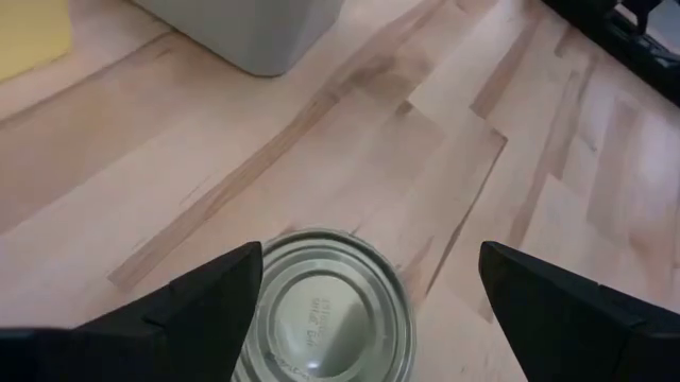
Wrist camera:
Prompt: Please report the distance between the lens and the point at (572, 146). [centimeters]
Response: about 31.8 centimeters

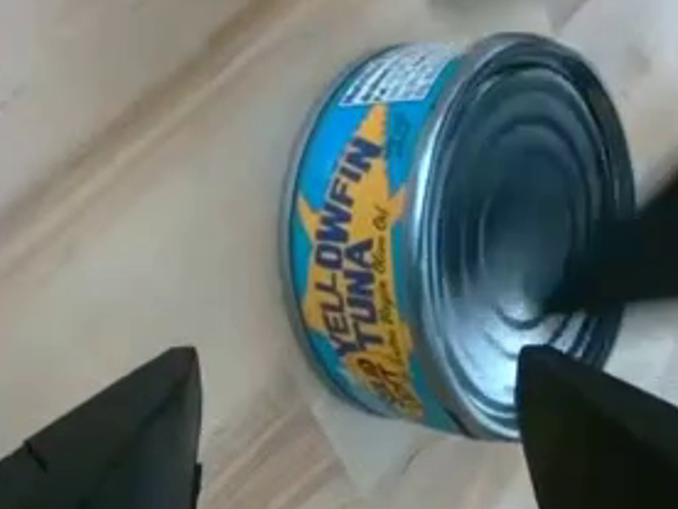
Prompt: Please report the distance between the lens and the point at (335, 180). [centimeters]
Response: about 14.5 centimeters

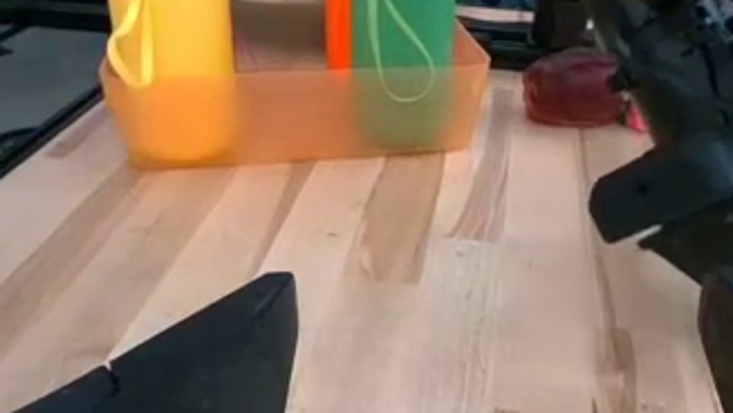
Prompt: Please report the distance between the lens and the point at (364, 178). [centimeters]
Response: about 49.0 centimeters

